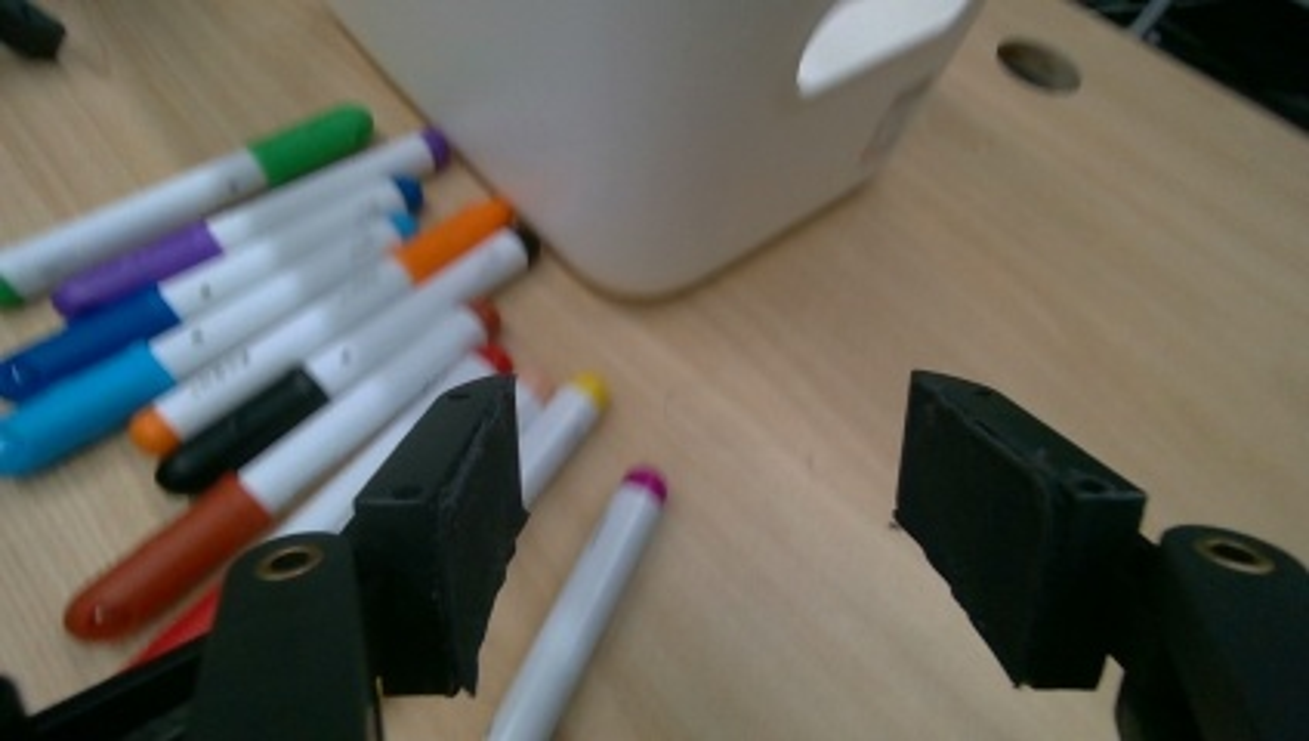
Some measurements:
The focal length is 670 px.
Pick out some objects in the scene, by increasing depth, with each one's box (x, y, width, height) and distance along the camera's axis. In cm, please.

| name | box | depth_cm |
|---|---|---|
| black plastic object | [185, 534, 195, 207] | 6.6 |
| black plastic object | [346, 377, 182, 318] | 8.3 |
| black plastic object | [895, 370, 250, 319] | 8.8 |
| marker pen | [488, 466, 179, 275] | 16.4 |
| white plastic bin | [330, 0, 646, 296] | 17.2 |
| marker pen | [65, 333, 383, 306] | 17.5 |
| marker pen | [0, 228, 404, 247] | 18.3 |
| black plastic object | [154, 370, 176, 124] | 18.9 |
| marker pen | [154, 306, 343, 188] | 19.1 |
| marker pen | [130, 201, 382, 253] | 19.4 |
| marker pen | [0, 179, 420, 222] | 19.8 |
| marker pen | [133, 349, 475, 315] | 20.1 |
| marker pen | [0, 105, 374, 201] | 20.4 |
| marker pen | [52, 130, 396, 185] | 25.2 |

